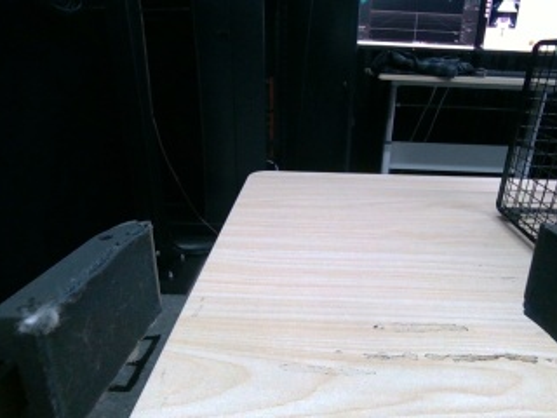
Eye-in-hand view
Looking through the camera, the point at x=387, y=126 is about 6.3 ft away.
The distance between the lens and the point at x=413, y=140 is 6.8 ft.
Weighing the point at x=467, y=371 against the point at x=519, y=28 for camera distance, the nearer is the point at x=467, y=371.
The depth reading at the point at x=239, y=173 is 5.3 ft.
